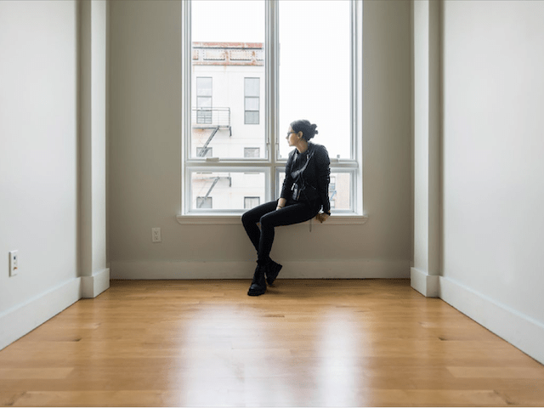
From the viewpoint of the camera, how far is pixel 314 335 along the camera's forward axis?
2.05 meters

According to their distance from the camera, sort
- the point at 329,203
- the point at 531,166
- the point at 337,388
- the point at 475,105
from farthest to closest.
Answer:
the point at 329,203 > the point at 475,105 > the point at 531,166 > the point at 337,388

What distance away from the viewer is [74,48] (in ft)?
9.01

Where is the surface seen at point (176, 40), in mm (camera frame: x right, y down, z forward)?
(-822, -1407, 3377)

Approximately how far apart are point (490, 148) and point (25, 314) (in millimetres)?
2715

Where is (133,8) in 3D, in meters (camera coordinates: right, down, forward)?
(-1.18, -1.67, 3.36)

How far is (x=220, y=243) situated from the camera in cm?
343

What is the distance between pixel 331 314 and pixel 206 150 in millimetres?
1910

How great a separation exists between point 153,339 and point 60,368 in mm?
447

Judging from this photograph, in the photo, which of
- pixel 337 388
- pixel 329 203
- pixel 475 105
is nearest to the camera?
pixel 337 388

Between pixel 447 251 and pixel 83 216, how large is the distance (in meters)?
2.63

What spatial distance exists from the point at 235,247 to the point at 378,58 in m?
2.08

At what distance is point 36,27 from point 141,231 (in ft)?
5.60

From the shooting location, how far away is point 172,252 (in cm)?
342

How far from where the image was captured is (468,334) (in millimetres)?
2092

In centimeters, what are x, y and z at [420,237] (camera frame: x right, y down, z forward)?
(116, 26, 307)

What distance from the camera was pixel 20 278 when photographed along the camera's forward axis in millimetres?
2115

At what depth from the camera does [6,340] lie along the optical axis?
1.91 m

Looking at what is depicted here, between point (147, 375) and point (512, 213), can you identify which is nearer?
point (147, 375)

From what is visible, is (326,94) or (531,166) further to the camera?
(326,94)

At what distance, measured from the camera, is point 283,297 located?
284 centimetres

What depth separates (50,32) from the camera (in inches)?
95.0

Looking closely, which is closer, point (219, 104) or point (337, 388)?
point (337, 388)
